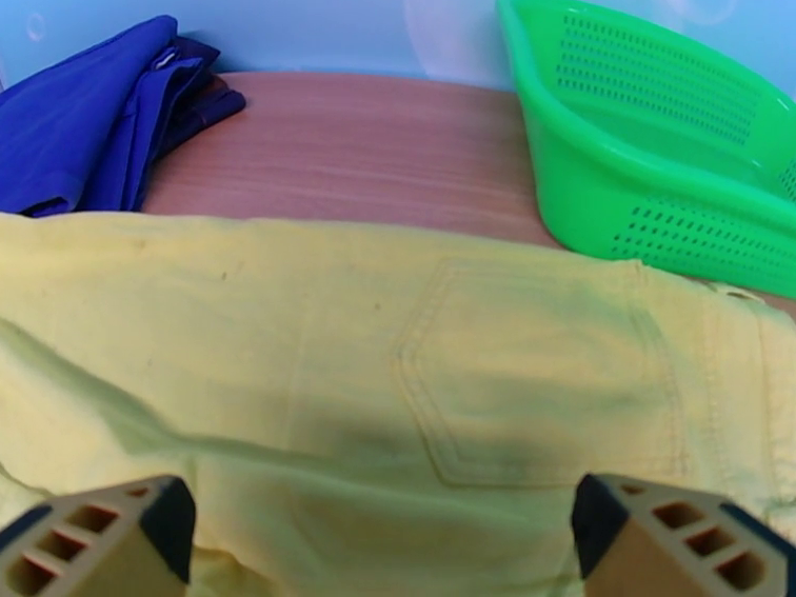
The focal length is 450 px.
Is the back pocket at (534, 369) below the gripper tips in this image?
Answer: no
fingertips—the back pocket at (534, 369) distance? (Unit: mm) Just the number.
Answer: 121
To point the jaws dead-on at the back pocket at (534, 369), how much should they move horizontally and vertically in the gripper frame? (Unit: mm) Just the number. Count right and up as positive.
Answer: [+66, -36]
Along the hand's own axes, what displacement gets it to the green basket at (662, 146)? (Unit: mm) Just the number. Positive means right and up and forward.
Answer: [+244, +49, +281]
